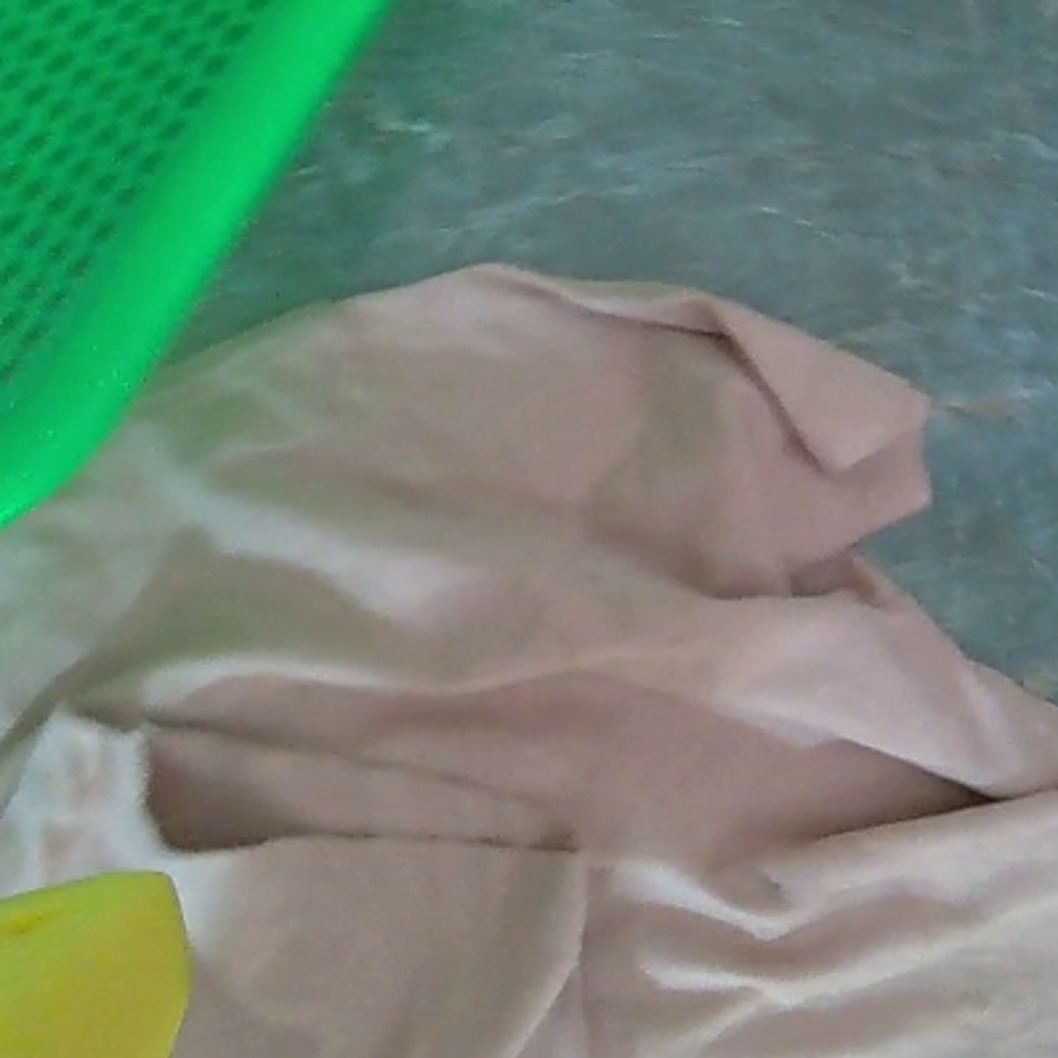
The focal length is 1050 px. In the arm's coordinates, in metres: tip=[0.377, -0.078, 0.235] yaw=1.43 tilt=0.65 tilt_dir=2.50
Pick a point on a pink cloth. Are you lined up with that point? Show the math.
Pink cloth: pixel (458, 631)
Where the gripper would land, going straight down: (399, 708)
Gap right in the image ~ 0.017 m
Gap up in the image ~ 0.022 m
Image right, in the arm's axes = (cos(yaw), sin(yaw)) = (cos(1.43), sin(1.43)) = (0.140, 0.990)
Image up, in the arm's axes = (-sin(yaw), cos(yaw)) = (-0.990, 0.140)
Move = gap right * image right + gap up * image up = 0.017 * (0.140, 0.990) + 0.022 * (-0.990, 0.140) = (-0.019, 0.020) m
Target = tip + move = (0.377, -0.078) + (-0.019, 0.020) = (0.358, -0.058) m
Distance to move = sqrt((-0.019)**2 + 0.020**2) = 0.028 m
Lined up (within 0.02 m)? 0.028 >= 0.02, so no
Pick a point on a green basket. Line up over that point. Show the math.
Green basket: pixel (70, 65)
Where the gripper would land, going straight down: (399, 708)
Gap right in the image ~ -0.093 m
Gap up in the image ~ 0.179 m
Image right, in the arm's axes = (cos(yaw), sin(yaw)) = (cos(1.43), sin(1.43)) = (0.140, 0.990)
Image up, in the arm's axes = (-sin(yaw), cos(yaw)) = (-0.990, 0.140)
Move = gap right * image right + gap up * image up = -0.093 * (0.140, 0.990) + 0.179 * (-0.990, 0.140) = (-0.190, -0.067) m
Target = tip + move = (0.377, -0.078) + (-0.190, -0.067) = (0.187, -0.145) m
Distance to move = sqrt((-0.190)**2 + (-0.067)**2) = 0.201 m
Already lined up (within 0.02 m)? 0.201 >= 0.02, so no
